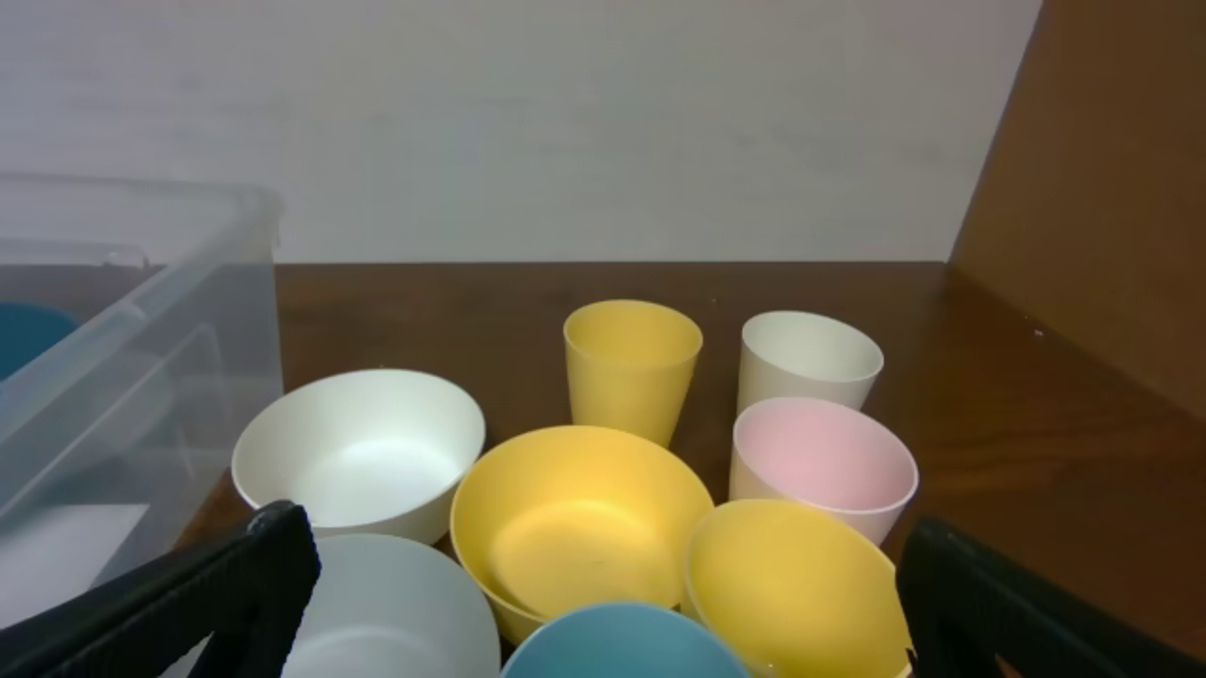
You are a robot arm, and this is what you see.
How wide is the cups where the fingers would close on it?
approx. 2.8 inches
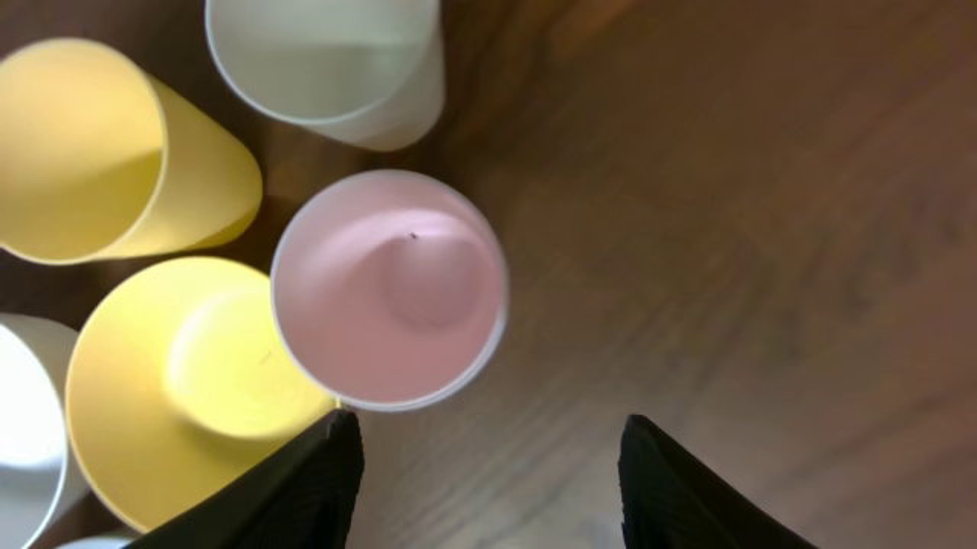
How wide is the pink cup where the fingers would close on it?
approx. 3.0 inches
